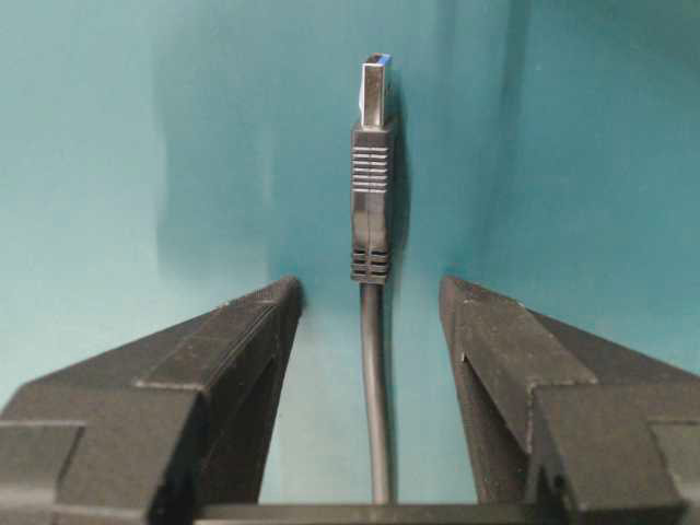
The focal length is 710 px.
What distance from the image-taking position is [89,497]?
0.259 ft

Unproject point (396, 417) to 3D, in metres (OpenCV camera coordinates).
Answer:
(0.012, 0.035, 0.174)

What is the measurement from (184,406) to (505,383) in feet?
0.155

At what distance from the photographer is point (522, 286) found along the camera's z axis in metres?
0.159

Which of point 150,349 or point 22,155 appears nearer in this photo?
point 150,349

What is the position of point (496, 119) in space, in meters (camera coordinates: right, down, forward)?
(0.031, -0.032, 0.146)

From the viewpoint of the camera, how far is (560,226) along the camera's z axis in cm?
15.4

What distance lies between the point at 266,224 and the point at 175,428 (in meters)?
0.078

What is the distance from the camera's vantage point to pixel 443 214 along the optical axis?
0.154 meters

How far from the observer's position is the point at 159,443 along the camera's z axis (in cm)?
8.3

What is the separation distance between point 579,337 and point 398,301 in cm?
5.7

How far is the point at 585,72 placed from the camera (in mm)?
142

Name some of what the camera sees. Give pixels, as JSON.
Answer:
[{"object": "USB cable", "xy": [371, 209]}]

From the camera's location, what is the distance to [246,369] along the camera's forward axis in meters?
0.116

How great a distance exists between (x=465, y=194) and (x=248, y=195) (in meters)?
0.047

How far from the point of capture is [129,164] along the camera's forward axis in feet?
0.503

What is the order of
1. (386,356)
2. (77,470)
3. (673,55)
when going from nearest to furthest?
(77,470) → (673,55) → (386,356)

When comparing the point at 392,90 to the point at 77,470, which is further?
the point at 392,90
